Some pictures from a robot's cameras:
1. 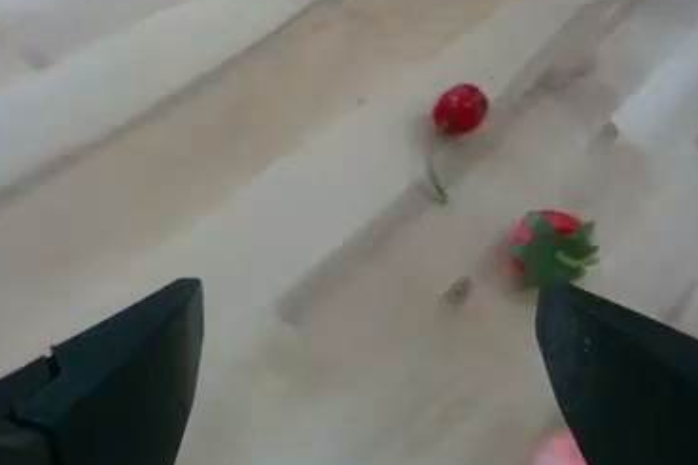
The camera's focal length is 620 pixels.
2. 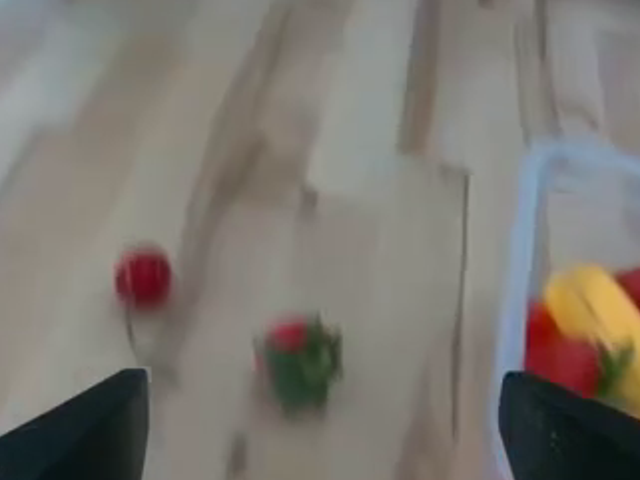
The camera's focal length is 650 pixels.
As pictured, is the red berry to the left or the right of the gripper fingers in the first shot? right
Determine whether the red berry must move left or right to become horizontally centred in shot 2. right
